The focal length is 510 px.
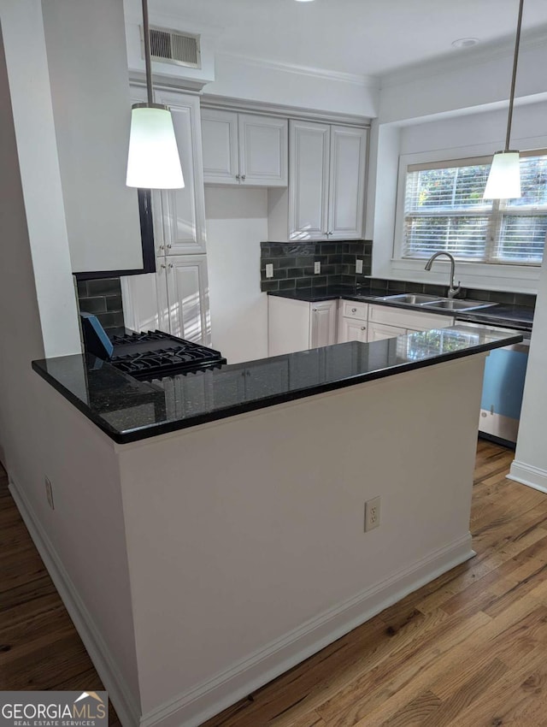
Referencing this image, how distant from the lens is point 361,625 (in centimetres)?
190

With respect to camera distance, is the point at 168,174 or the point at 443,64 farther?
the point at 443,64

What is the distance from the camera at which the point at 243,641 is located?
1.61 metres

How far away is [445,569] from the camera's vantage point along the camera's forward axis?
220 cm

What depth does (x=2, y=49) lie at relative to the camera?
1.50 m

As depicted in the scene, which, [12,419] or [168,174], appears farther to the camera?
[12,419]

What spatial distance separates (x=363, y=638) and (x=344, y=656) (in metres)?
0.11

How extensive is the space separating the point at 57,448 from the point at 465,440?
5.25ft

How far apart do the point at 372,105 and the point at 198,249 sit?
2029mm

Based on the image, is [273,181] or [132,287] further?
[273,181]

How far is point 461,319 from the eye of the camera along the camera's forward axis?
3.49 meters

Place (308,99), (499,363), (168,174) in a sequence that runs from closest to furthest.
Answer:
(168,174) → (499,363) → (308,99)

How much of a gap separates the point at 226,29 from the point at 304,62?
814mm

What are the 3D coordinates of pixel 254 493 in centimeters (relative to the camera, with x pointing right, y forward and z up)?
(-6, 151, -38)

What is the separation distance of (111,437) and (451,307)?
336cm

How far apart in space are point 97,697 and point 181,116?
310 cm

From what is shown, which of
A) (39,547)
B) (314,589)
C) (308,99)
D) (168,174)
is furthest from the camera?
(308,99)

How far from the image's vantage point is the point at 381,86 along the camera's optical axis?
4.20m

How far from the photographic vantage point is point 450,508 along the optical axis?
2.18 metres

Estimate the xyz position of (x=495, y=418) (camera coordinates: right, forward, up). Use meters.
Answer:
(1.48, 3.41, -0.37)

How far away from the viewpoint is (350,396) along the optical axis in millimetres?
1662

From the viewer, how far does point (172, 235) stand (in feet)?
11.1

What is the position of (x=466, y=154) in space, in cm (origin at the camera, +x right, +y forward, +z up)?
(151, 400, 164)
